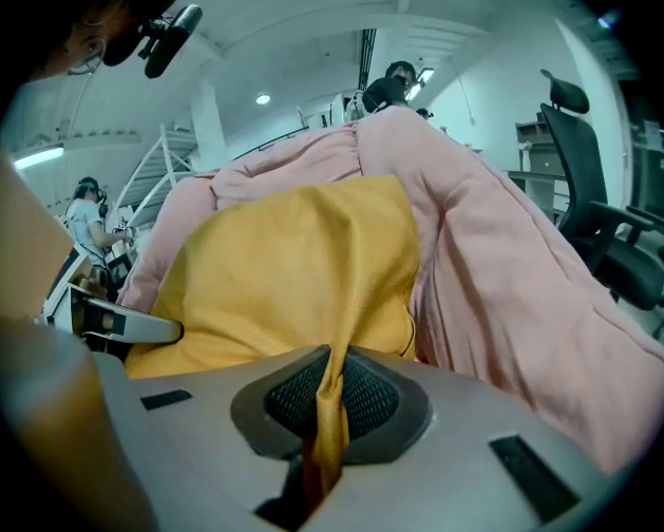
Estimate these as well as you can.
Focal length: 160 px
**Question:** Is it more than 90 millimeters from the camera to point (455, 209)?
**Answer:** Yes.

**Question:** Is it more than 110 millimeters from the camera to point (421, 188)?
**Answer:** Yes.

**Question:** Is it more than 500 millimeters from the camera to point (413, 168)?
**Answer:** No.

